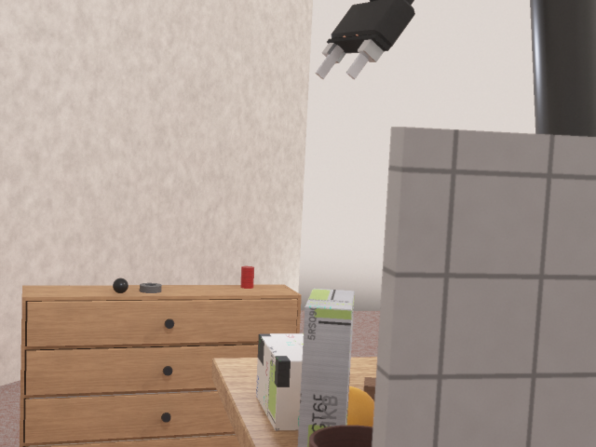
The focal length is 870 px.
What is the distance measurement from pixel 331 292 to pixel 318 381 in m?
0.092

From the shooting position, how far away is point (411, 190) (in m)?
0.415

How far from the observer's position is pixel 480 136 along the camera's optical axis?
1.376 ft

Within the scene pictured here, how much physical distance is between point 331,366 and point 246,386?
364 mm

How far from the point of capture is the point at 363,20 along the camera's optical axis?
103.6cm

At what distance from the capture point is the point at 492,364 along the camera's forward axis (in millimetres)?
434

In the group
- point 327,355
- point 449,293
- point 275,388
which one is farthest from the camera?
point 275,388

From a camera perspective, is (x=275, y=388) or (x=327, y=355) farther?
(x=275, y=388)

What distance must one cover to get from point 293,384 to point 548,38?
1.715ft

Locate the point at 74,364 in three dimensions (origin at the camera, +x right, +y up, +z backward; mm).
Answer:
(-601, -379, -2324)

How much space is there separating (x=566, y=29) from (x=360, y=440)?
61.1 centimetres

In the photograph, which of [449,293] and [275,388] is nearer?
[449,293]

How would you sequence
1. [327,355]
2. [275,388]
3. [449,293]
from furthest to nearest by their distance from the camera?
1. [275,388]
2. [327,355]
3. [449,293]

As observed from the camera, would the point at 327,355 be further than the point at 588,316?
Yes

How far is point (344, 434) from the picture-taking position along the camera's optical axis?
66.8 cm

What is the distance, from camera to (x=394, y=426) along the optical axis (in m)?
0.426

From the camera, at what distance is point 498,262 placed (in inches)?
16.87

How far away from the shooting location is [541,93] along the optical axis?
1.071 meters

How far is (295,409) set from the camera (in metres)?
0.891

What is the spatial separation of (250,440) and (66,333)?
155.7 centimetres

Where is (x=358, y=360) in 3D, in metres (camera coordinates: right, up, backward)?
(0.083, -0.189, -1.190)

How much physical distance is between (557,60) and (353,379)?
46.6 centimetres

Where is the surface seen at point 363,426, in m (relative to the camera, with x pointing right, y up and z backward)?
(0.051, -0.157, -0.668)
